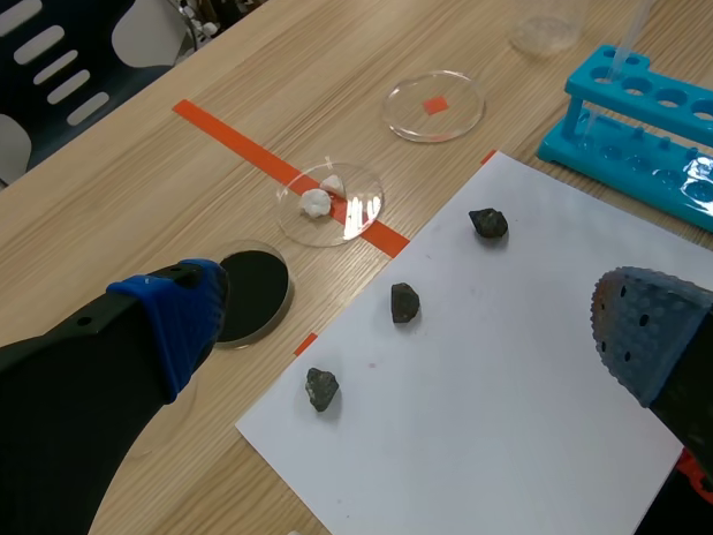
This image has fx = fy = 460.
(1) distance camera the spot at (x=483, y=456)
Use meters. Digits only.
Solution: 0.258
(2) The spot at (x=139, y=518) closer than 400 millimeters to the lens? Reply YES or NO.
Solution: YES
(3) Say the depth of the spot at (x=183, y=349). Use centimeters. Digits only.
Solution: 9.9
